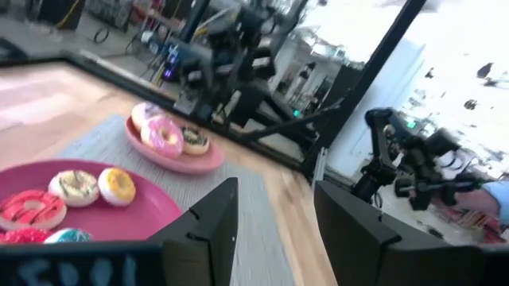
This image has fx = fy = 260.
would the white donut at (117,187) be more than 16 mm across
yep
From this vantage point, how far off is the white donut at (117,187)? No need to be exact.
I'd say 0.30 m.
